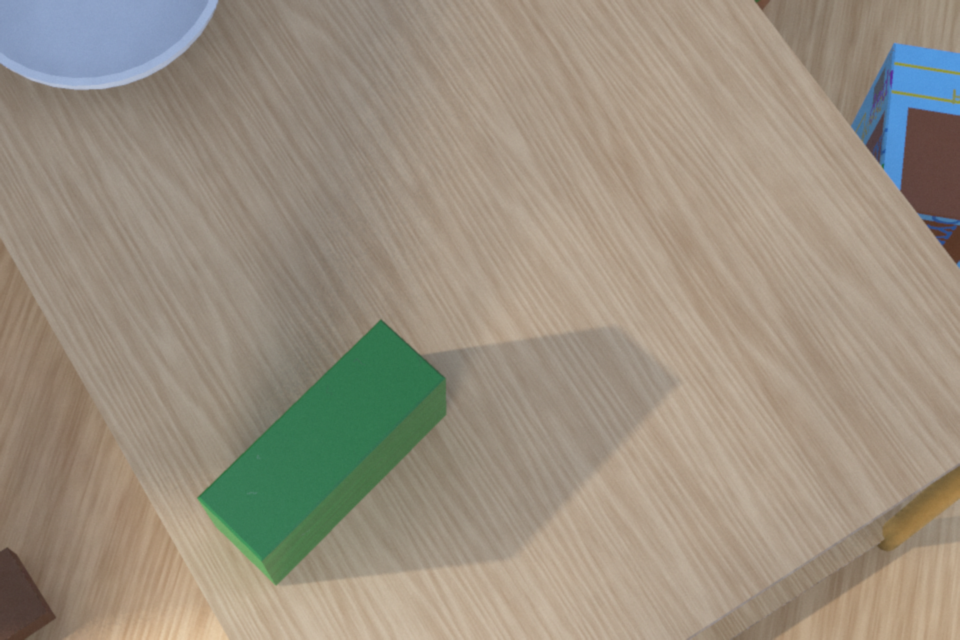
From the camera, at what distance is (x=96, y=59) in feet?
1.914

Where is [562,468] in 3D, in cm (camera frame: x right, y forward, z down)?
(2.7, 54.1, 4.9)

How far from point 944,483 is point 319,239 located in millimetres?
278

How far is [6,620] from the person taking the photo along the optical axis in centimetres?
73.5

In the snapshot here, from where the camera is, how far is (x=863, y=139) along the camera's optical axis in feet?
2.217

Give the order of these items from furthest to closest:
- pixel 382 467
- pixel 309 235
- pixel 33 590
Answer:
pixel 33 590
pixel 309 235
pixel 382 467

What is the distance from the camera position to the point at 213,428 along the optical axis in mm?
543

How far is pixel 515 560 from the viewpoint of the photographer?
0.530 m

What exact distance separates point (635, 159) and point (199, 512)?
0.639 ft

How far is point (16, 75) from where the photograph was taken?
0.586 metres

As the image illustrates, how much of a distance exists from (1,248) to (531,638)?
1.348ft

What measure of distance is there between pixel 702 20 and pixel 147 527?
0.359 metres

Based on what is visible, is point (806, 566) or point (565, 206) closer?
point (565, 206)

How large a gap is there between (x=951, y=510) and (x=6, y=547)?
1.450 ft

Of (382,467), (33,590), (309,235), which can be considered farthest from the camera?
(33,590)

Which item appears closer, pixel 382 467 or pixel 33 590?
pixel 382 467

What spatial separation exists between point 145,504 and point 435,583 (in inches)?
11.16

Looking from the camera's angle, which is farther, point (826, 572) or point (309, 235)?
point (826, 572)

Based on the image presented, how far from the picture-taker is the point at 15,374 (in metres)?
0.792

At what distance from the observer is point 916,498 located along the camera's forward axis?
70.2 centimetres

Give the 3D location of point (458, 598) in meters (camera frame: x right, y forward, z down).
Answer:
(-0.007, 0.526, 0.090)

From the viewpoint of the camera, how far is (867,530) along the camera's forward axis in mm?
757

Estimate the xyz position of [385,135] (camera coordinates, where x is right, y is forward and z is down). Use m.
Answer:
(-0.034, 0.580, -0.066)
